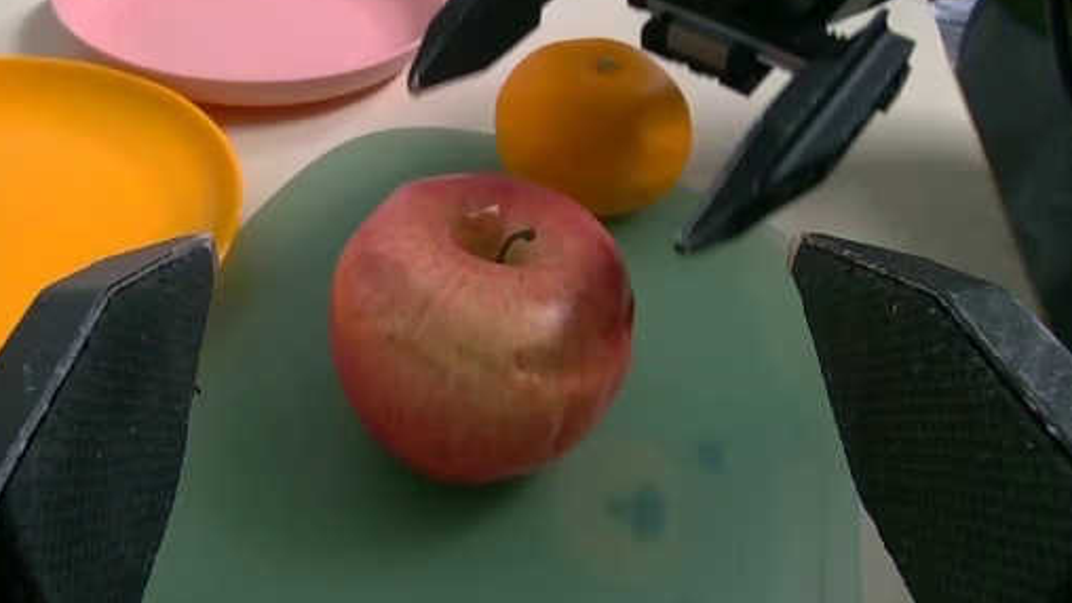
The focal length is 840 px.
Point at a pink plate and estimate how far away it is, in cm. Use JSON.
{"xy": [247, 11], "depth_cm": 43.4}
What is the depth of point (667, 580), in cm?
20.2
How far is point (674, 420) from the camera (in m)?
0.241
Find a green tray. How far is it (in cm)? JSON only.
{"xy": [682, 528], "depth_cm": 21.4}
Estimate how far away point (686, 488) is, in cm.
22.4
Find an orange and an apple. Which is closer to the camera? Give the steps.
Orange: pixel (591, 123), depth ≈ 28.7 cm
Apple: pixel (480, 325), depth ≈ 17.9 cm
Depths: 17.9 < 28.7
Closer: apple
